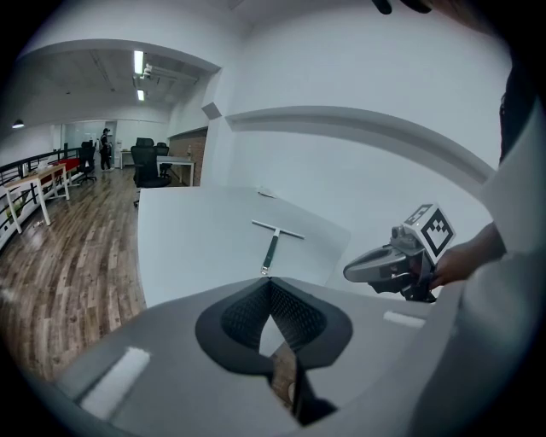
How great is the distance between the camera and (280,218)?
0.72 m

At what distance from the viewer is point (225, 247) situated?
15.60 inches

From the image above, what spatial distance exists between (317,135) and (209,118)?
1612 millimetres

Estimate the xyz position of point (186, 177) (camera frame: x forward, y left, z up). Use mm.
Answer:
(2991, 2245, 1060)

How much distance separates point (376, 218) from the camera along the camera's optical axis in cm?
69.9

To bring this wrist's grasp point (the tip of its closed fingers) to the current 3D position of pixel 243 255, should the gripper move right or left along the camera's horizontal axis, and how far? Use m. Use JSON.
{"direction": "left", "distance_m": 0.092}

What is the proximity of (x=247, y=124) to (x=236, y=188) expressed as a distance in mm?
853

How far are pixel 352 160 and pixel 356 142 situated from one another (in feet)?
0.44

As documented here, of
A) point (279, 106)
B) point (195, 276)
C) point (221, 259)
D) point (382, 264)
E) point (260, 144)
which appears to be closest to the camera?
point (382, 264)

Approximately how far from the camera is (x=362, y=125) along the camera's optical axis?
65.3cm

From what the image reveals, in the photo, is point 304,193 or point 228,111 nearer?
point 304,193

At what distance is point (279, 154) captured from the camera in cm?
110.8

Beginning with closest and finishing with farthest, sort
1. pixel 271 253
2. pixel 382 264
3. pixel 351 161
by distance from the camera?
1. pixel 382 264
2. pixel 271 253
3. pixel 351 161

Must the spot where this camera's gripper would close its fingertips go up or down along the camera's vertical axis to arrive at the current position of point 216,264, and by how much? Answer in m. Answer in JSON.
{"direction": "down", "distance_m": 0.075}

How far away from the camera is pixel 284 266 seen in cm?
38.0

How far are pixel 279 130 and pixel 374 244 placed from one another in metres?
1.22

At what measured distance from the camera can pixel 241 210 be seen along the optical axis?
2.284 feet

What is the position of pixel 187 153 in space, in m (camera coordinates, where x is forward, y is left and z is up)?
(2.698, 2.088, 1.594)

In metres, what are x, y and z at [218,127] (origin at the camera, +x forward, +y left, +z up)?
(1.373, 0.658, 1.130)

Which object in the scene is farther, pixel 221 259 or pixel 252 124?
pixel 252 124

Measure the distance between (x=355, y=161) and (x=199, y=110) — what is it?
3029 mm

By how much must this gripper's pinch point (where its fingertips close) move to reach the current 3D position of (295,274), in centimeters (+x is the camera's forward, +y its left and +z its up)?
(24.9, -6.5, -11.7)

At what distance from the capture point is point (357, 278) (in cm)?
17.5

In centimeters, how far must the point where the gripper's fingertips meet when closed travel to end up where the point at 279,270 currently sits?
27.2

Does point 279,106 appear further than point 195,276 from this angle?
Yes

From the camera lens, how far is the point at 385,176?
631 mm

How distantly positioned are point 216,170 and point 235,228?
4.509 ft
